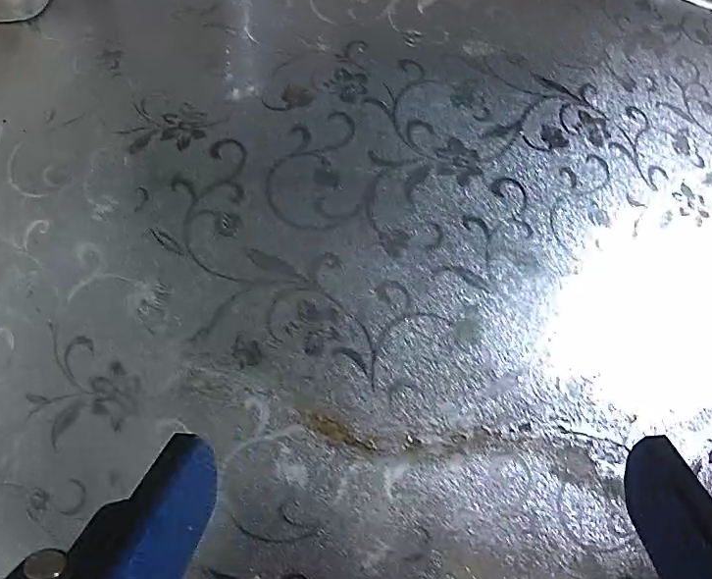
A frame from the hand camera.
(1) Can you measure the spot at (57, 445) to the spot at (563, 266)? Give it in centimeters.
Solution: 21.1
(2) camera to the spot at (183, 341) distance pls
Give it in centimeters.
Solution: 21.3
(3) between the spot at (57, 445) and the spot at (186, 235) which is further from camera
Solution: spot at (186, 235)
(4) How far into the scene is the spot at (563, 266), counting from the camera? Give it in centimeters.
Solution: 24.1
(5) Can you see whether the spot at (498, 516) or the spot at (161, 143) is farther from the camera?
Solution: spot at (161, 143)
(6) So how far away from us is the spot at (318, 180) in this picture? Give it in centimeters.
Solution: 24.5
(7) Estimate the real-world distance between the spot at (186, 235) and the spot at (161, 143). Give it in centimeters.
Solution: 4.7
